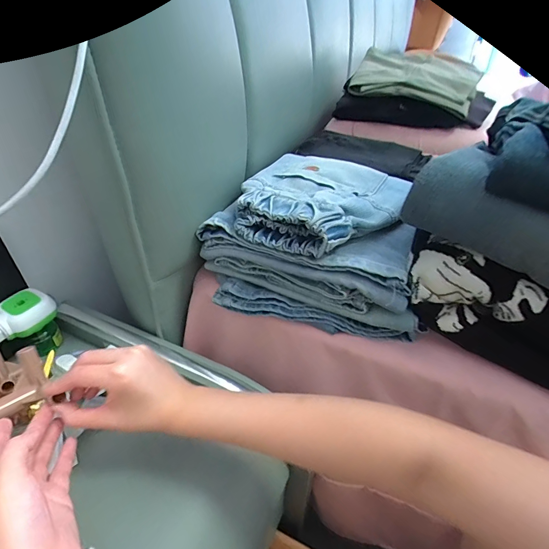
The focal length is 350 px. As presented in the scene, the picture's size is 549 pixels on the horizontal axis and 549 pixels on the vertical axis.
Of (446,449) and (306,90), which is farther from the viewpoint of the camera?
(306,90)

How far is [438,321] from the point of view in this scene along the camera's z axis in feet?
1.20

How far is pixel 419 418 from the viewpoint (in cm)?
27.2

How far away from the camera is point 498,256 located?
30.8 centimetres

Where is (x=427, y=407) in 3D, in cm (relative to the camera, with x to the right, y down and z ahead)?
(17.0, 14.8, 39.4)

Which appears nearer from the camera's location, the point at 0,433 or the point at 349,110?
the point at 0,433

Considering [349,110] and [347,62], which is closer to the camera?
[349,110]

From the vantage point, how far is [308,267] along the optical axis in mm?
376

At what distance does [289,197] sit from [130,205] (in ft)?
0.56

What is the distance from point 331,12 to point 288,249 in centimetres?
62.3

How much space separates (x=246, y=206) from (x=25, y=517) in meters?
0.31

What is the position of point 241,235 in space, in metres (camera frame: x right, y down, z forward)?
(-0.036, -0.043, 0.394)

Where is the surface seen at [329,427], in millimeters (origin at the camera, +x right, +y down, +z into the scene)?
(43, 120, 278)

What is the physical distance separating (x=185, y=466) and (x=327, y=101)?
69.7cm

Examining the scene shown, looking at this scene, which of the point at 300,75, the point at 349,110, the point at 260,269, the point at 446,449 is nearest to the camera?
the point at 446,449

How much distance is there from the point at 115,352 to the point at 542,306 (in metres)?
0.38

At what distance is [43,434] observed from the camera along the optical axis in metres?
0.31

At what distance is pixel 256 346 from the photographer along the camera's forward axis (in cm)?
45.8

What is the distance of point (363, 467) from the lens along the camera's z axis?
0.876ft

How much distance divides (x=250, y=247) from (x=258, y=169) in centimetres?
18.5

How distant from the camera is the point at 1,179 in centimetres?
39.6

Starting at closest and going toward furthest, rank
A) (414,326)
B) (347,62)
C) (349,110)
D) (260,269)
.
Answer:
(414,326)
(260,269)
(349,110)
(347,62)

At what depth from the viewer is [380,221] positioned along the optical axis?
1.281 feet
